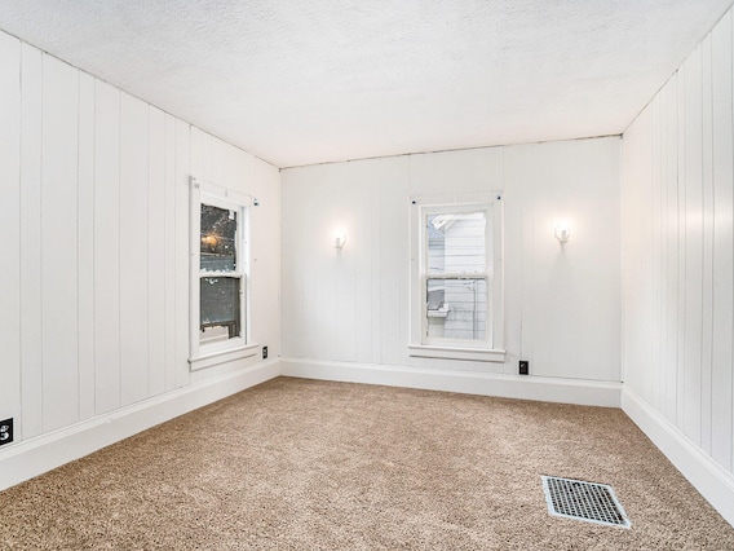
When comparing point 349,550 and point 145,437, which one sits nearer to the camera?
point 349,550

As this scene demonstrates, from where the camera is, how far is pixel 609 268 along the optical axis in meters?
3.88

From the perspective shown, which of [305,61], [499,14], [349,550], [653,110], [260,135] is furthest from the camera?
[260,135]

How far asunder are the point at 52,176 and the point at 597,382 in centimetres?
463

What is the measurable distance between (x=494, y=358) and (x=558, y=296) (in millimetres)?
871

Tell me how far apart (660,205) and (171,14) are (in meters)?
3.28

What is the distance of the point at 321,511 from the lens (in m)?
2.03

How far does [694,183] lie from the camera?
2379mm

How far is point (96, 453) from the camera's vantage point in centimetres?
267

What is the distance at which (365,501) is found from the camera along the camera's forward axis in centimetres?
213

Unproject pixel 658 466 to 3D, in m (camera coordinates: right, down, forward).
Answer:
(1.81, 1.19, 2.57)

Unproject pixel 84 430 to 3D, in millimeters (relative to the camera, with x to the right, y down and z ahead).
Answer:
(-1845, 1009, 2634)

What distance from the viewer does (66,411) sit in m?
2.55

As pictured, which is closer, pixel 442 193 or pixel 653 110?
pixel 653 110

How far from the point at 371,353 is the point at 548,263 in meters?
2.08

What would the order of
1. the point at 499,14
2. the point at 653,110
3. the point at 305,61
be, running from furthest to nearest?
the point at 653,110 → the point at 305,61 → the point at 499,14

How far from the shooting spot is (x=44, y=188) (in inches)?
96.3

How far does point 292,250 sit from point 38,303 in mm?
2781

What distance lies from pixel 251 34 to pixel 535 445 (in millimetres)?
3196

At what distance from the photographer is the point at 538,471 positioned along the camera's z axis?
2.51m

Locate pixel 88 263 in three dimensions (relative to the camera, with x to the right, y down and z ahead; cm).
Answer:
(-187, -8, 271)

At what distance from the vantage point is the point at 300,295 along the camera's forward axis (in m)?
4.89

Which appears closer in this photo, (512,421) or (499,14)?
(499,14)
